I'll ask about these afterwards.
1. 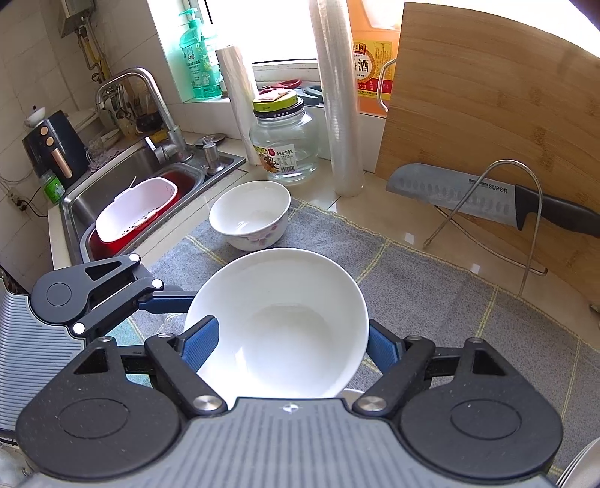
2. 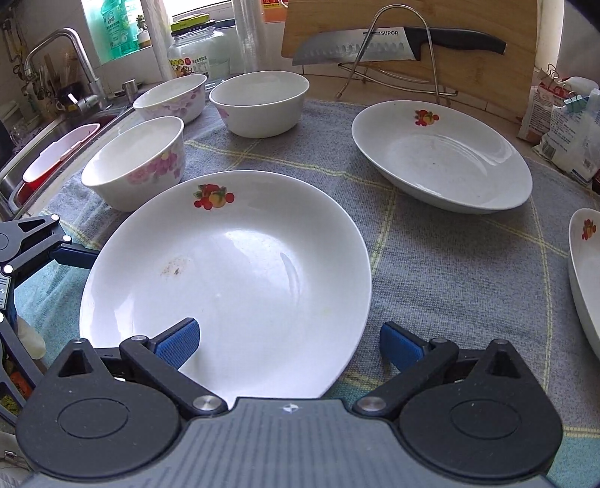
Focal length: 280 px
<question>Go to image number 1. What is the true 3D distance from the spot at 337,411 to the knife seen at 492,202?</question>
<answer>29.6 cm</answer>
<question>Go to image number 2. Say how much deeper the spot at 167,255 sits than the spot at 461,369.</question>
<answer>11.7 cm</answer>
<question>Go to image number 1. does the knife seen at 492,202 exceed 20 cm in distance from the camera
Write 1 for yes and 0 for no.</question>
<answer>1</answer>
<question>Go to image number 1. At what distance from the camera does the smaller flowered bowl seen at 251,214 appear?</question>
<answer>41.0 cm</answer>
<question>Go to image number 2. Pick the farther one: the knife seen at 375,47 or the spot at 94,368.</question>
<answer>the knife seen at 375,47</answer>
